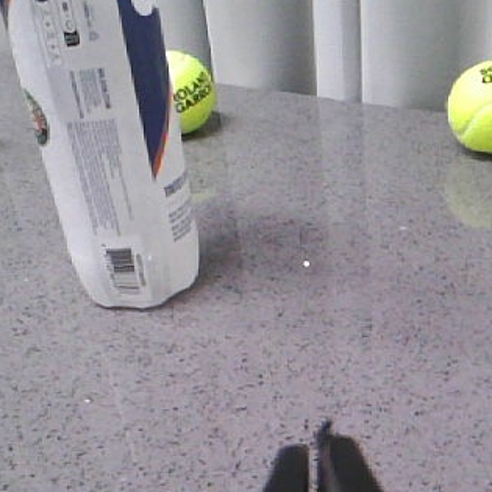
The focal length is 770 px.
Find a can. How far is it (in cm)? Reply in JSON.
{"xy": [106, 119], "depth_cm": 37.1}
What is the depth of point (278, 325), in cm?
42.2
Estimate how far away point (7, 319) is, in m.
0.443
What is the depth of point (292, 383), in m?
0.382
